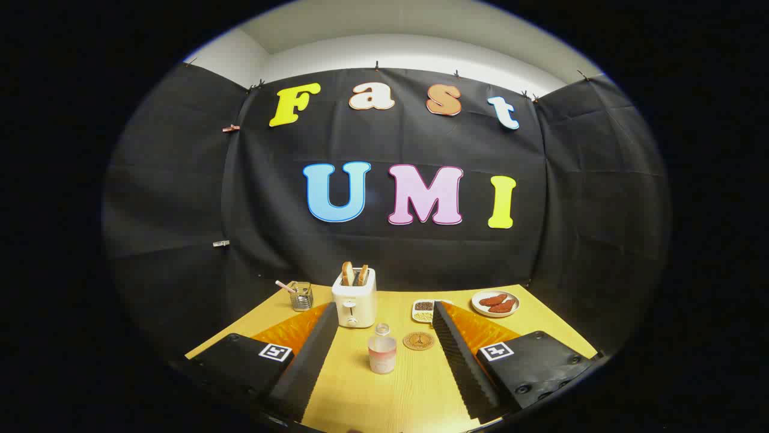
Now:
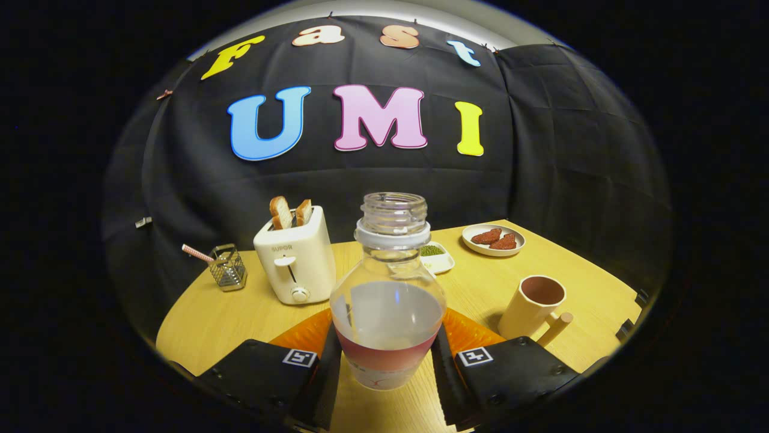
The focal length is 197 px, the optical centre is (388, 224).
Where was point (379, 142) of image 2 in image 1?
[423, 219]
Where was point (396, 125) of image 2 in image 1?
[438, 205]
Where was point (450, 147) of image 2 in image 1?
[481, 222]
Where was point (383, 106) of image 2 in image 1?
[428, 186]
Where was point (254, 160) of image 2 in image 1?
[326, 221]
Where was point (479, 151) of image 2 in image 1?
[508, 224]
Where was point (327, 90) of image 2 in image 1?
[384, 168]
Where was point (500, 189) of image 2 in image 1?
[526, 256]
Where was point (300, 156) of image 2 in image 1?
[360, 222]
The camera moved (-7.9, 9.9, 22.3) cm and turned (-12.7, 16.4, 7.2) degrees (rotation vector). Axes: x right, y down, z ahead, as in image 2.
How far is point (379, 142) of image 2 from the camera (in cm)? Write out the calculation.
Match in image 1: (423, 219)
Lens distortion: too large to triangulate
Depth ≈ 62.4 cm
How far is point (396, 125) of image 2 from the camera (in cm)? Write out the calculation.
Match in image 1: (438, 205)
Lens distortion: too large to triangulate
Depth ≈ 62.2 cm
